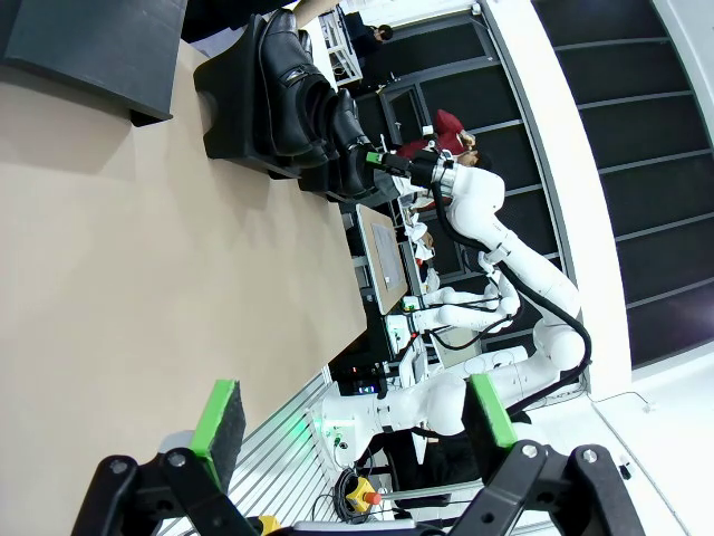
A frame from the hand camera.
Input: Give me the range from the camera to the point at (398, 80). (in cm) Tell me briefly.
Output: The point at (398, 80) lies at roughly 507.5 cm from the camera.
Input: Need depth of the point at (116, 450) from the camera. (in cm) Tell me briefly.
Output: Relative to the camera, the point at (116, 450) sits at a depth of 28.6 cm.
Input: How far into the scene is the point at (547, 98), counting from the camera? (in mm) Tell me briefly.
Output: Relative to the camera, the point at (547, 98) sits at a depth of 4284 mm.
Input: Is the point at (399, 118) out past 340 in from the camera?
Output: No
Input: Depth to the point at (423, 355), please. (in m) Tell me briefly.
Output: From the lens, the point at (423, 355) is about 2.824 m away.
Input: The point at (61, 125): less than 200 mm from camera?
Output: No
